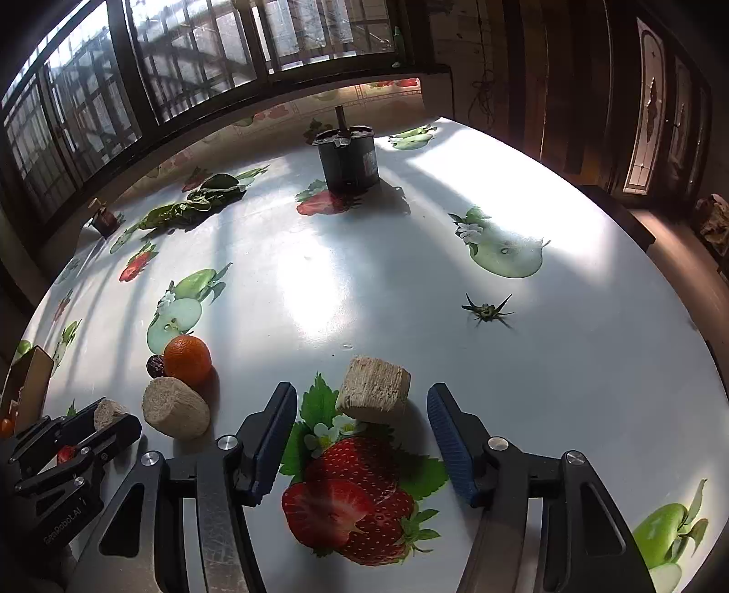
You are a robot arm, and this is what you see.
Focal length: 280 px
[request] Camera-to-point <557, 443> range? Tell me briefly.
[reply] I'd say 0.095 m.
[request] Measure how far point <546, 323> and point <502, 135> are from each other. Tell me briefly.
[reply] Around 1.298 m, point to point.
[request] For my depth test, please say which of point <384, 78> and point <546, 323> is the farther object. Tell me briefly.
[reply] Farther: point <384, 78>
